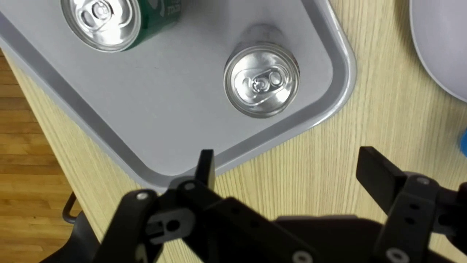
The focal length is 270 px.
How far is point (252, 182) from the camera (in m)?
0.366
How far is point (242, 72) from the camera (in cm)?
18.7
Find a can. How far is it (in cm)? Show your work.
Pixel: (261, 70)
Endpoints: (225, 91), (293, 55)
Span in the image = √((293 − 225)² + (91 − 55)²) = 77 px
True span ≈ 5.4 cm
Distance = focal length × true span ÷ span in the image = 270 × 5.4 ÷ 77 = 18.9 cm
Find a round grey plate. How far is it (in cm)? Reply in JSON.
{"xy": [438, 16], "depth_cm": 25.4}
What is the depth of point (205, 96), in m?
0.310
